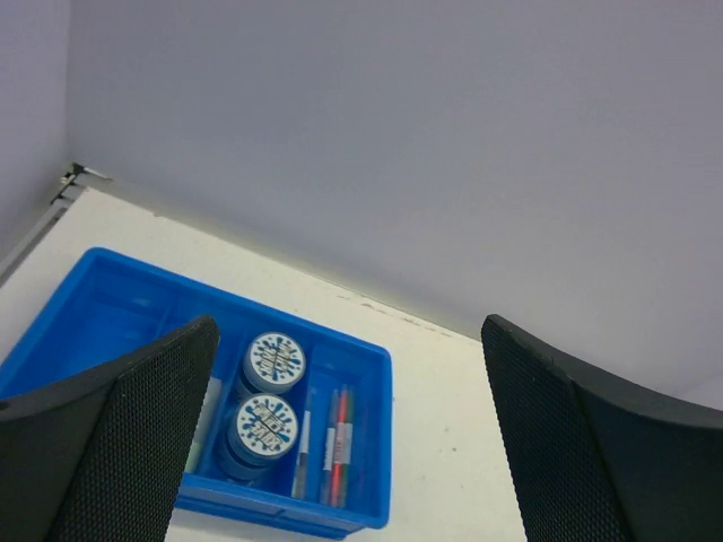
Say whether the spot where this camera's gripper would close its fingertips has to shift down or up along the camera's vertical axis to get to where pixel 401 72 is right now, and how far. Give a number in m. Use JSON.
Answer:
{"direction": "up", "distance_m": 0.248}

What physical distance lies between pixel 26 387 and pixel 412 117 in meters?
0.472

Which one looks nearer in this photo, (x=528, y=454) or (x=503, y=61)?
(x=528, y=454)

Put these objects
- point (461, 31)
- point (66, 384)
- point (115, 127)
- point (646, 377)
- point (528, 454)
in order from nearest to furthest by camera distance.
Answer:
1. point (66, 384)
2. point (528, 454)
3. point (461, 31)
4. point (115, 127)
5. point (646, 377)

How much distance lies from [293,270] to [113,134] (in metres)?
0.294

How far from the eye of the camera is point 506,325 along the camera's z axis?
133 millimetres

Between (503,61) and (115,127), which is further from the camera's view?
(115,127)

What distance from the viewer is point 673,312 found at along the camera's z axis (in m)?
0.736

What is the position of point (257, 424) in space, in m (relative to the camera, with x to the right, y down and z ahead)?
(-0.105, 0.140, 0.412)

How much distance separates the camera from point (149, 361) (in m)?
0.105

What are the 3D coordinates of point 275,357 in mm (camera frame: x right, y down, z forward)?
(-99, 87, 464)

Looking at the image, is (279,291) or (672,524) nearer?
(672,524)

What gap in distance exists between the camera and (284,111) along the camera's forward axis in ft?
1.726

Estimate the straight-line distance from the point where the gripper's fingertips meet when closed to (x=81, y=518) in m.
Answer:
0.084

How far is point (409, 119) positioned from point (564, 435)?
486 millimetres

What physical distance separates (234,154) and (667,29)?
504 mm

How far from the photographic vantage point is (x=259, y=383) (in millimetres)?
446

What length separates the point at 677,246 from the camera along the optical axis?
63.5cm

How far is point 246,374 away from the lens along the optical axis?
45.4 centimetres

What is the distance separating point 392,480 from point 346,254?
32.8 centimetres

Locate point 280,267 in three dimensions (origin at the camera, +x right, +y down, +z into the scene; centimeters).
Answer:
(-13.0, -1.1, 65.1)

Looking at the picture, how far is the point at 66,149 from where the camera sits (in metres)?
0.582

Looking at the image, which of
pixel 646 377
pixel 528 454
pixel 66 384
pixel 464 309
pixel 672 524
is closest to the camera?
pixel 672 524

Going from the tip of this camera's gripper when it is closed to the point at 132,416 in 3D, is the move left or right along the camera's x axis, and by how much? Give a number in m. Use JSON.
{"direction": "left", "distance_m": 0.044}

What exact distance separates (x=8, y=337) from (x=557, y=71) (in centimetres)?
62.7

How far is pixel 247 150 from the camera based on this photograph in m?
0.568

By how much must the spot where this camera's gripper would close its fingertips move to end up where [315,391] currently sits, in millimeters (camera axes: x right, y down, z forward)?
(-57, 120, 396)
